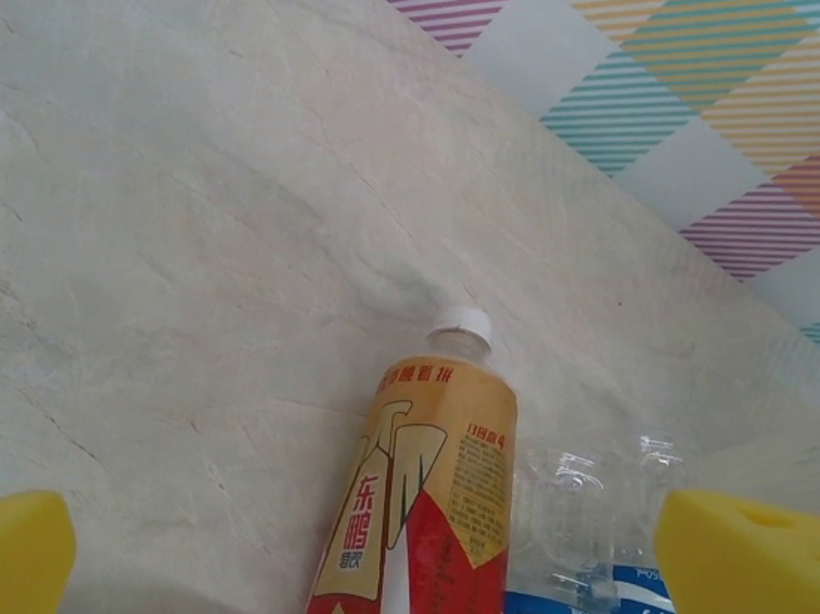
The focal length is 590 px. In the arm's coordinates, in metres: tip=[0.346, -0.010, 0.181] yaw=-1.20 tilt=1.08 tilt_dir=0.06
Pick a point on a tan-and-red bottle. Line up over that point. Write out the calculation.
Tan-and-red bottle: at (418, 522)
Spot straight below the gripper: (142, 591)
Offset right in the picture ≈ 0.079 m
Offset up in the picture ≈ 0.021 m
Picture right, in the arm's axes = (cos(yaw), sin(yaw)) = (cos(-1.20), sin(-1.20)) = (0.362, -0.932)
Picture up, in the arm's axes = (-sin(yaw), cos(yaw)) = (0.932, 0.362)
Move = offset right * picture right + offset up * picture up = 0.079 * (0.362, -0.932) + 0.021 * (0.932, 0.362) = (0.048, -0.066) m
Goal = tip + move = (0.346, -0.010) + (0.048, -0.066) = (0.394, -0.076) m
Length of the move = sqrt(0.048^2 + (-0.066)^2) = 0.082 m
Lined up before the move (within 0.02 m)? 0.082 >= 0.02, so no
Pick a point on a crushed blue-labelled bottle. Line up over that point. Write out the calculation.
Crushed blue-labelled bottle: at (585, 604)
Spot straight below the gripper: (142, 591)
Offset right in the picture ≈ 0.162 m
Offset up in the picture ≈ -0.003 m
Picture right, in the arm's axes = (cos(yaw), sin(yaw)) = (cos(-1.20), sin(-1.20)) = (0.362, -0.932)
Picture up, in the arm's axes = (-sin(yaw), cos(yaw)) = (0.932, 0.362)
Move = offset right * picture right + offset up * picture up = 0.162 * (0.362, -0.932) + (-0.003) * (0.932, 0.362) = (0.056, -0.152) m
Goal = tip + move = (0.346, -0.010) + (0.056, -0.152) = (0.402, -0.162) m
Length of the move = sqrt(0.056^2 + (-0.152)^2) = 0.162 m
Lined up before the move (within 0.02 m)? 0.162 >= 0.02, so no
